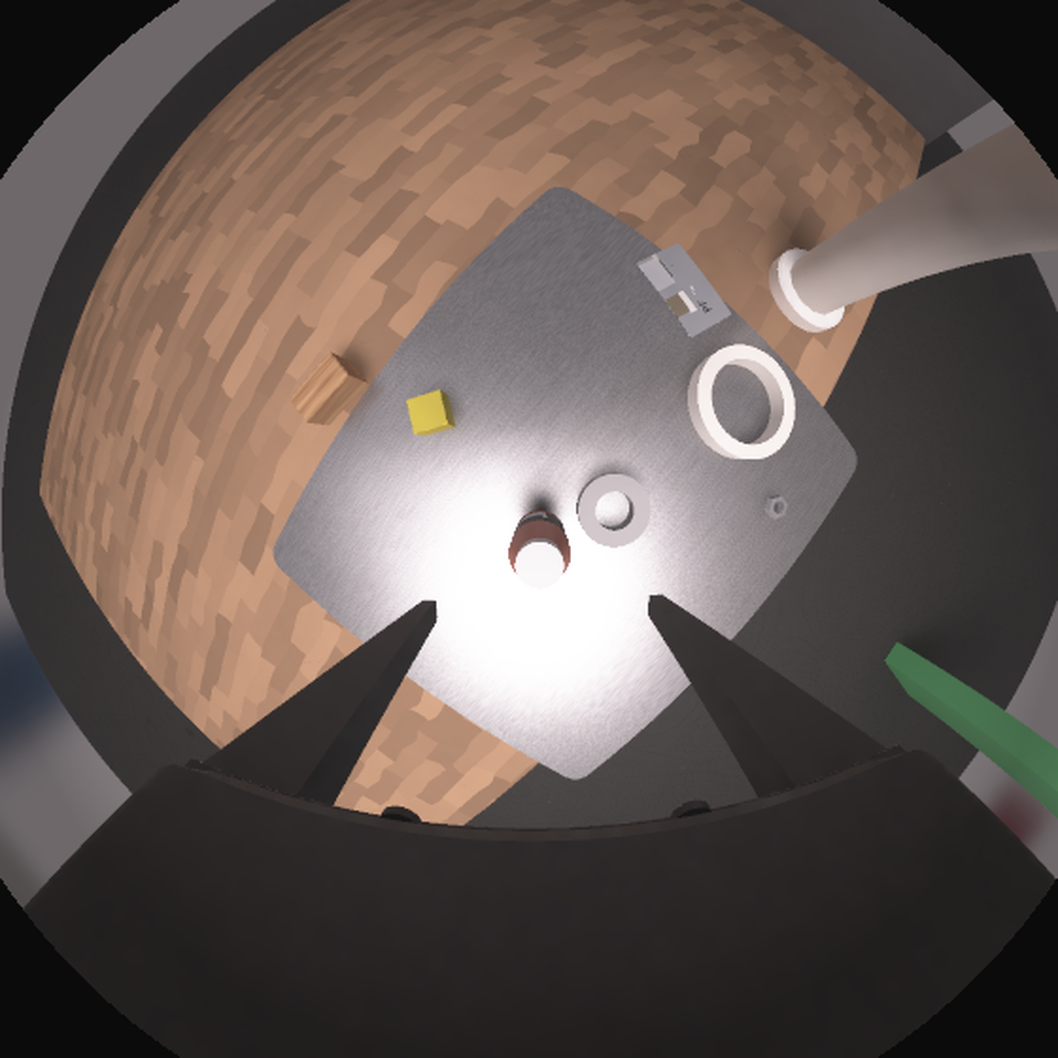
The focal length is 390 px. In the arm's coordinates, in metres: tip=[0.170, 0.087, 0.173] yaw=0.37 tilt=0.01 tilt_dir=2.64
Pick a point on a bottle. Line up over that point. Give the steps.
Bottle: pixel (539, 552)
Spot straight below the gripper: (542, 553)
Offset right in the image: about -0.002 m
Offset up in the image: about 0.002 m
Image right, in the arm's axes = (cos(yaw), sin(yaw)) = (cos(0.37), sin(0.37)) = (0.932, 0.362)
Image up, in the arm's axes = (-sin(yaw), cos(yaw)) = (-0.362, 0.932)
Move = offset right * image right + offset up * image up = -0.002 * (0.932, 0.362) + 0.002 * (-0.362, 0.932) = (-0.003, 0.001) m
New position = tip + move = (0.170, 0.087) + (-0.003, 0.001) = (0.167, 0.088) m
Distance to move = sqrt((-0.003)^2 + 0.001^2) = 0.003 m
Lined up before the move (within 0.02 m)? 0.003 < 0.02, so yes
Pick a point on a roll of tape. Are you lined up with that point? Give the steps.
Roll of tape: pixel (631, 520)
Spot straight below the gripper: (542, 553)
Offset right in the image: about 0.074 m
Offset up in the image: about 0.007 m
Image right, in the arm's axes = (cos(yaw), sin(yaw)) = (cos(0.37), sin(0.37)) = (0.932, 0.362)
Image up, in the arm's axes = (-sin(yaw), cos(yaw)) = (-0.362, 0.932)
Move = offset right * image right + offset up * image up = 0.074 * (0.932, 0.362) + 0.007 * (-0.362, 0.932) = (0.066, 0.033) m
New position = tip + move = (0.170, 0.087) + (0.066, 0.033) = (0.236, 0.120) m
Distance to move = sqrt(0.066^2 + 0.033^2) = 0.074 m
Lined up (within 0.02 m)? 0.074 >= 0.02, so no
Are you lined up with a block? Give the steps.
Block: pixel (429, 412)
Spot straight below the gripper: (542, 553)
Offset right in the image: about -0.085 m
Offset up in the image: about 0.098 m
Image right, in the arm's axes = (cos(yaw), sin(yaw)) = (cos(0.37), sin(0.37)) = (0.932, 0.362)
Image up, in the arm's axes = (-sin(yaw), cos(yaw)) = (-0.362, 0.932)
Move = offset right * image right + offset up * image up = -0.085 * (0.932, 0.362) + 0.098 * (-0.362, 0.932) = (-0.115, 0.061) m
New position = tip + move = (0.170, 0.087) + (-0.115, 0.061) = (0.055, 0.148) m
Distance to move = sqrt((-0.115)^2 + 0.061^2) = 0.130 m
Lined up (within 0.02 m)? 0.130 >= 0.02, so no
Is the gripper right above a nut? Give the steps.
Nut: pixel (771, 507)
Spot straight below the gripper: (542, 553)
Offset right in the image: about 0.215 m
Offset up in the image: about 0.015 m
Image right, in the arm's axes = (cos(yaw), sin(yaw)) = (cos(0.37), sin(0.37)) = (0.932, 0.362)
Image up, in the arm's axes = (-sin(yaw), cos(yaw)) = (-0.362, 0.932)
Move = offset right * image right + offset up * image up = 0.215 * (0.932, 0.362) + 0.015 * (-0.362, 0.932) = (0.195, 0.092) m
New position = tip + move = (0.170, 0.087) + (0.195, 0.092) = (0.365, 0.179) m
Distance to move = sqrt(0.195^2 + 0.092^2) = 0.216 m
Lined up (within 0.02 m)? 0.216 >= 0.02, so no
